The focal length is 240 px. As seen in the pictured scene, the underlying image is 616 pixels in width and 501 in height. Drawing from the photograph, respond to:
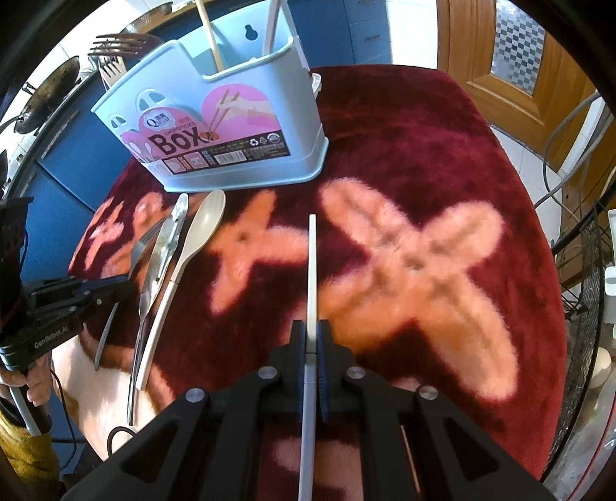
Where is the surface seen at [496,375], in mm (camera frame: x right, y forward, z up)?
(101, 87, -58)

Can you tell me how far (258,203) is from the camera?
180mm

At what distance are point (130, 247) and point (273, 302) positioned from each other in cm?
18.2

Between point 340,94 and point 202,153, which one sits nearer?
point 202,153

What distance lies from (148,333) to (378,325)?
164 millimetres

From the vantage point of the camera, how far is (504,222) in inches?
5.05

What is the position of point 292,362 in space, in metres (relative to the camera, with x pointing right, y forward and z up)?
(-0.006, 0.084, -0.036)

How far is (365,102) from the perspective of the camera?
21.6cm

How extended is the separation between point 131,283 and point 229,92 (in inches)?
6.80

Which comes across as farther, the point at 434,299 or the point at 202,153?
the point at 202,153

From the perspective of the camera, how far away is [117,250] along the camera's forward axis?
20.1 centimetres

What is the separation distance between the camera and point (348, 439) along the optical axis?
0.310 ft

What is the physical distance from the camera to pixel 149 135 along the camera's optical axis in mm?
137

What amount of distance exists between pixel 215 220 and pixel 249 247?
3.7 centimetres

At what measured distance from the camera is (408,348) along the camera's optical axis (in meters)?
0.108

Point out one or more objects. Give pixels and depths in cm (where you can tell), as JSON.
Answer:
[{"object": "dark red plush cover", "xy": [404, 154], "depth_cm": 17.0}, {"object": "utensil box", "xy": [215, 128], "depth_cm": 13.3}, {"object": "white chopstick", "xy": [312, 261], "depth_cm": 14.2}, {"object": "wooden stick", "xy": [209, 36]}, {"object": "wooden door", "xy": [515, 58]}, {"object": "spoon", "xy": [206, 217], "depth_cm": 16.8}]

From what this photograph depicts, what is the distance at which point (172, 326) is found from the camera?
14.4 cm

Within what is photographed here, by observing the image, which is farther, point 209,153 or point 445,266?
point 209,153
